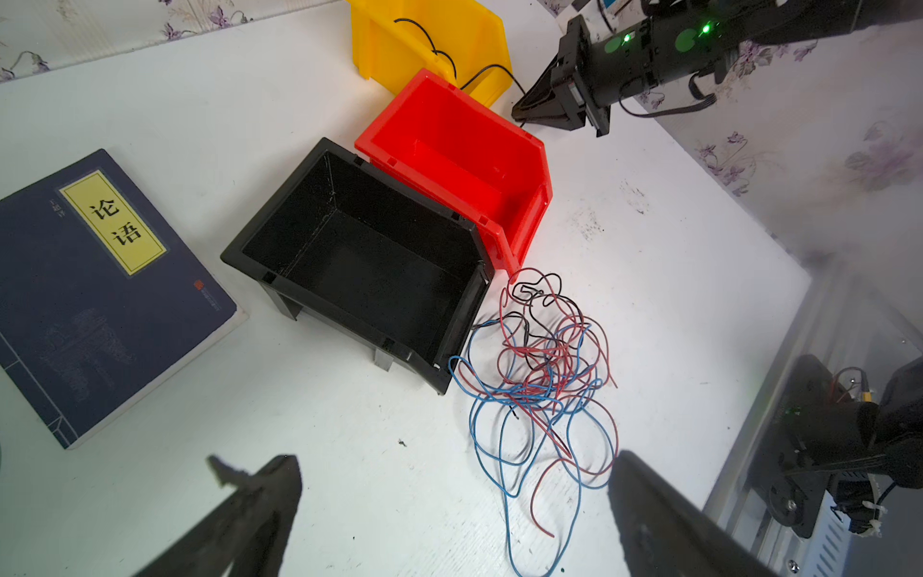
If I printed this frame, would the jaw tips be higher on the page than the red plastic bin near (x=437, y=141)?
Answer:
No
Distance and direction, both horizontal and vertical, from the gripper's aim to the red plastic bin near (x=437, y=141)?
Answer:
Left by 2.0 centimeters and up by 5.8 centimeters
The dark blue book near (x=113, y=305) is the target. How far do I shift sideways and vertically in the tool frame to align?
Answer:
Left by 25.7 centimeters and down by 3.5 centimeters
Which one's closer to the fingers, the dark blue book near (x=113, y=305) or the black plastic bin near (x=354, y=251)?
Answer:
The black plastic bin
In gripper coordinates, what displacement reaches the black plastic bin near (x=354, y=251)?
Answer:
Left by 9.8 centimeters, down by 2.6 centimeters and forward by 23.0 centimeters
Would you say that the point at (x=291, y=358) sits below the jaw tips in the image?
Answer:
No
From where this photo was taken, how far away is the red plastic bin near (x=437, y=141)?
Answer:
36.4 centimeters
